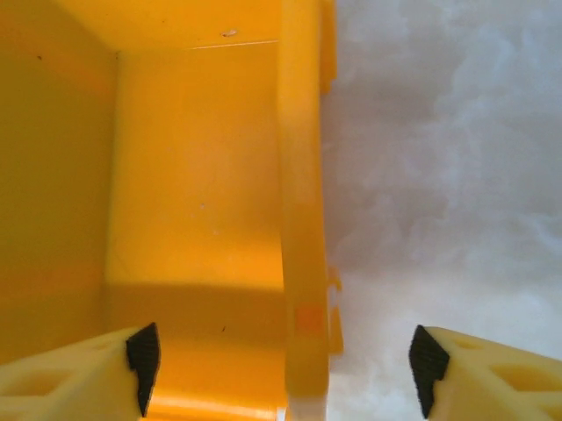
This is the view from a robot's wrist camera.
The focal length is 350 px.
(1) Guess how far the point at column 270, row 147 is from the lens.
Solution: approx. 0.160 meters
(2) how about the point at column 229, row 149, is it farther than 0.09 meters from the camera
Answer yes or no.
Solution: yes
(3) How far does the point at column 100, row 315 lie from the point of view of this shot?
Solution: approx. 0.161 meters
(4) Is the separation between the point at column 46, row 160 and the camera under 0.088 meters? Answer yes or no.
Solution: no
(5) depth of the point at column 204, row 152
Solution: approx. 0.166 meters
(6) The point at column 77, row 14 vs the point at column 168, row 51: is the first one farther from the camera? Answer yes or no.
Solution: no
